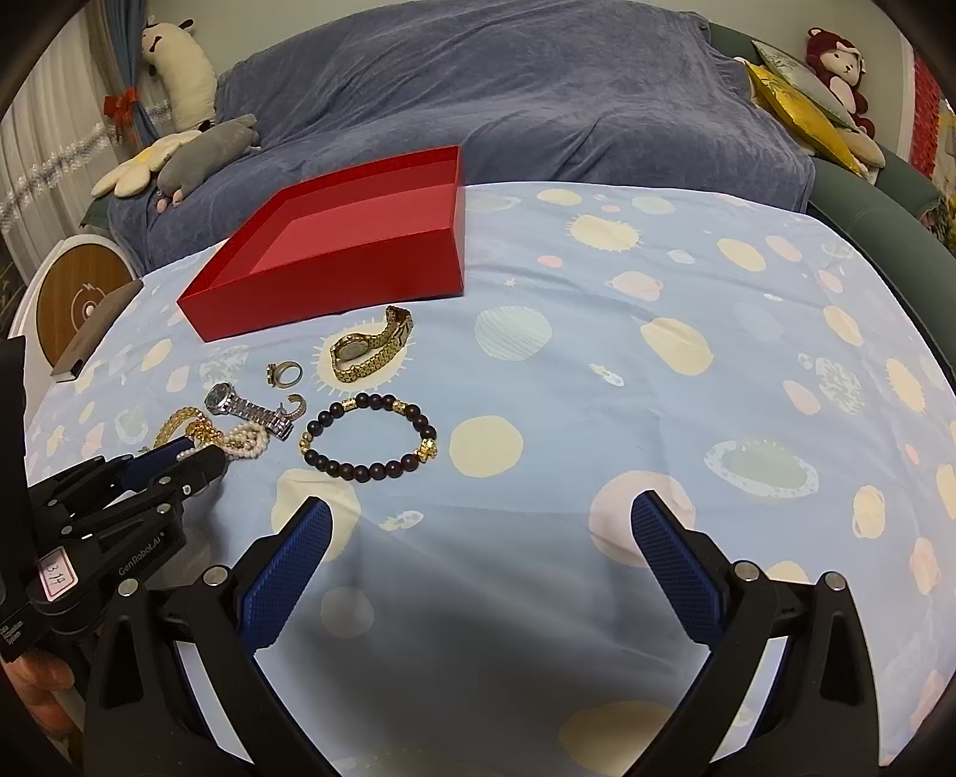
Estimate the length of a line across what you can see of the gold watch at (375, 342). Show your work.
True size ≈ 5.9 cm
Opposite edges: (333, 371), (412, 318)
Apparent size = sqrt((412 - 333)^2 + (371 - 318)^2) = 95 px
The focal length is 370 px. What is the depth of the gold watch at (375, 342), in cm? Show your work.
Distance = focal length * true size / apparent size = 370 * 5.9 / 95 = 23.0 cm
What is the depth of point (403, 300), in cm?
24.7
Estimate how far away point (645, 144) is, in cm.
64.4
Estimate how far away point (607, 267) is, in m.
0.26
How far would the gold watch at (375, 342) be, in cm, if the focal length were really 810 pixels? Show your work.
Distance = focal length * true size / apparent size = 810 * 5.9 / 95 = 50.3 cm
